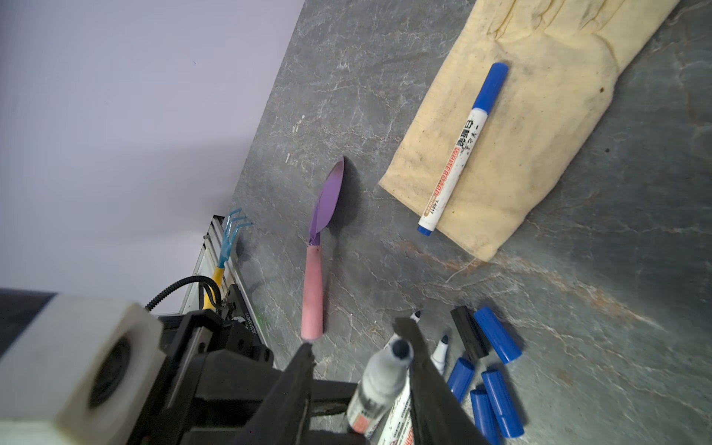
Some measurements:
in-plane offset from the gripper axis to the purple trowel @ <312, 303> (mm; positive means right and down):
[-52, 129]
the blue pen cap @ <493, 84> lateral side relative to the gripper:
right
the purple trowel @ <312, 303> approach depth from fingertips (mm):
153
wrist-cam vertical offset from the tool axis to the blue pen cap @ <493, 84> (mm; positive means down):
-85
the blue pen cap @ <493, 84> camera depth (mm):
193
